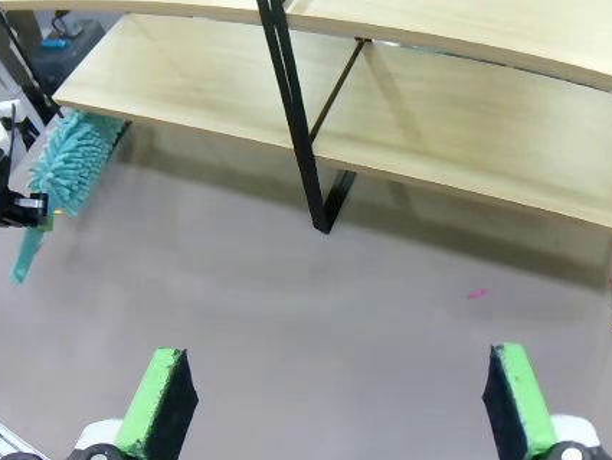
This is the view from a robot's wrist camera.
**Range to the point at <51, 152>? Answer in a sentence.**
From the viewpoint of this photo, the point at <51, 152> is 656 mm away.

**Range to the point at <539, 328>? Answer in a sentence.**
From the viewpoint of this photo, the point at <539, 328> is 568 mm away.

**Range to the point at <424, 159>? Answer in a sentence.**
From the viewpoint of this photo, the point at <424, 159> is 522 mm away.

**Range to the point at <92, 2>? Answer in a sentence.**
From the viewpoint of this photo, the point at <92, 2> is 471 mm away.

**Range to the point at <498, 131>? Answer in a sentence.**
From the viewpoint of this photo, the point at <498, 131> is 527 mm away.

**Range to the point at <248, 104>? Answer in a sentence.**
From the viewpoint of this photo, the point at <248, 104> is 606 mm away.

